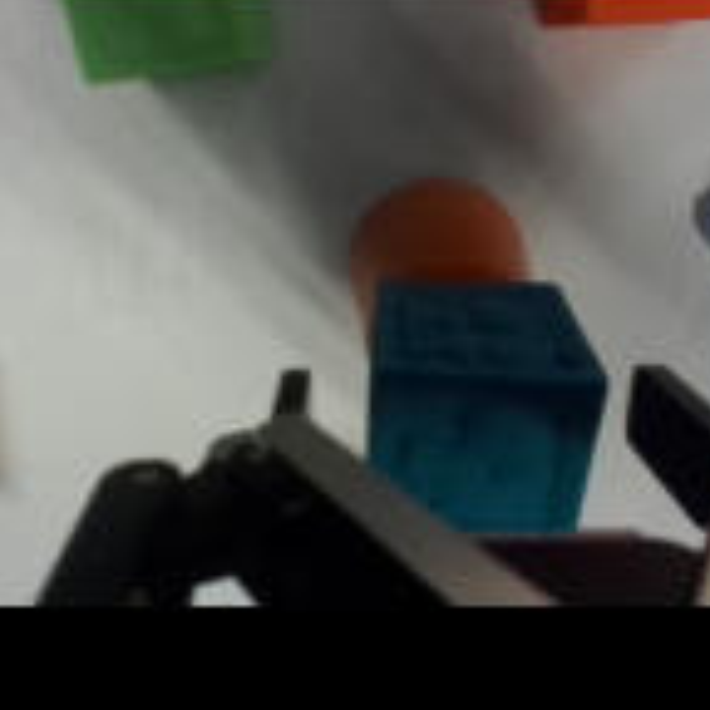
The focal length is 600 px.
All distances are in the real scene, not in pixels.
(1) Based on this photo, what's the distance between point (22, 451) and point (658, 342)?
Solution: 32.1 cm.
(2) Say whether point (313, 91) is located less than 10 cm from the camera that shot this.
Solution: No.
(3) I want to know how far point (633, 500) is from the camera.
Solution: 31.3 cm.
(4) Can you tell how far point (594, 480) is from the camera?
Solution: 30.9 cm.
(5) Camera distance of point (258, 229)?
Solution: 25.9 cm.
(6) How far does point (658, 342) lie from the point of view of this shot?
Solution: 27.5 cm.
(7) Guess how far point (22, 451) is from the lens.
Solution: 31.6 cm.
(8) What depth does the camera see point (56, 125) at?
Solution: 24.3 cm.
